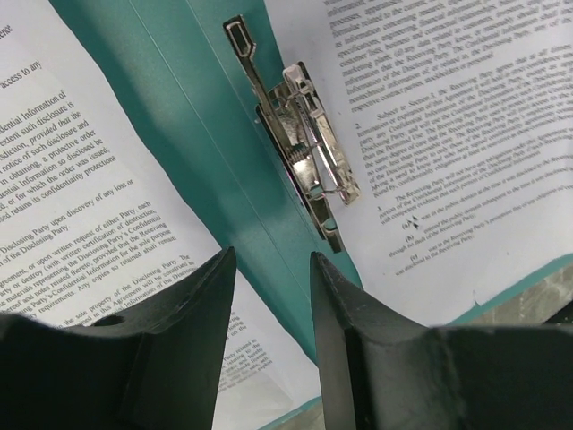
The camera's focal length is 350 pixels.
1. What's the lateral misalignment of the metal fastener clip at pixel x=309, y=165 relative to the jaws?
right 1.7 cm
2. Report the distance the metal fastener clip at pixel x=309, y=165 lies ahead of the fingertips along the gripper's heading.
[A] 7.8 cm
[B] 1.8 cm
[C] 4.8 cm
[D] 2.9 cm
C
